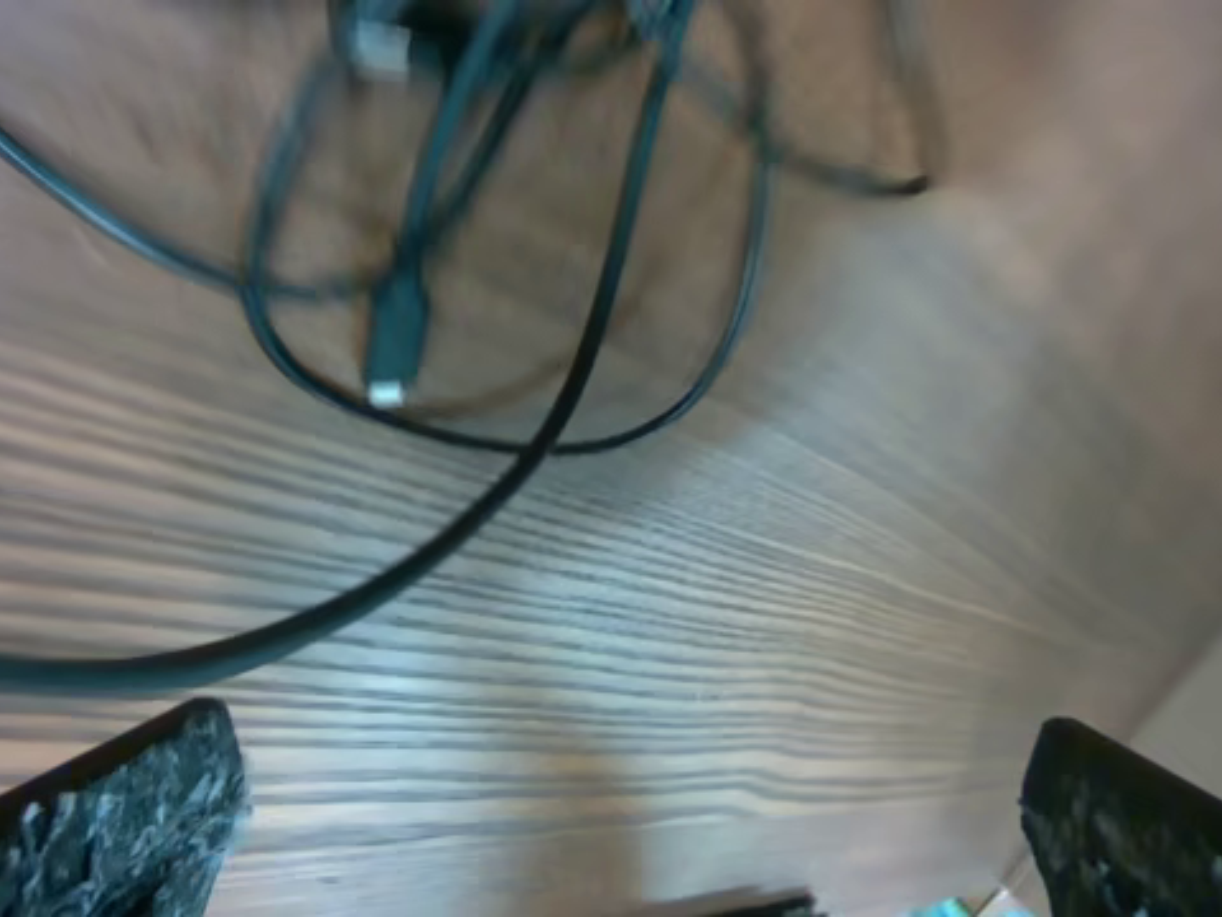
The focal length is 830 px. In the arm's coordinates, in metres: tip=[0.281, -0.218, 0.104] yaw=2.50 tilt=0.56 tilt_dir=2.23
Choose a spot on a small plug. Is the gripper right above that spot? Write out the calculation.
Small plug: at (395, 345)
Where the gripper would land: (360, 349)
Error right in the image ≈ 0.008 m
Error up in the image ≈ 0.000 m
Image right, in the arm's axes = (cos(yaw), sin(yaw)) = (cos(2.50), sin(2.50)) = (-0.801, 0.598)
Image up, in the arm's axes = (-sin(yaw), cos(yaw)) = (-0.598, -0.801)
Move = error right × image right + error up × image up = 0.008 × (-0.801, 0.598) + 0.000 × (-0.598, -0.801) = (-0.006, 0.005) m
Target = tip + move = (0.281, -0.218) + (-0.006, 0.005) = (0.275, -0.213) m
Length of the move = √((-0.006)² + 0.005²) = 0.008 m
Lined up (within 0.02 m)? 0.008 < 0.02, so yes
